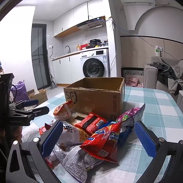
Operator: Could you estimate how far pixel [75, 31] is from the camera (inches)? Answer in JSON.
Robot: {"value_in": 89.4}
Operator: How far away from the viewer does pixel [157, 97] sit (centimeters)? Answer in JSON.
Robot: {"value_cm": 38.0}
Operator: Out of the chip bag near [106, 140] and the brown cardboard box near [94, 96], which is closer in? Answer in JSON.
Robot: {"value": "chip bag"}
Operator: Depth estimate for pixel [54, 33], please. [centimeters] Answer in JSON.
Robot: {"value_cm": 240.2}
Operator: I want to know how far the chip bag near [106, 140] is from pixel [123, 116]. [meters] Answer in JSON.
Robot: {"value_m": 0.095}
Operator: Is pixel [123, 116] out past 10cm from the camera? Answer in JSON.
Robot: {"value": true}
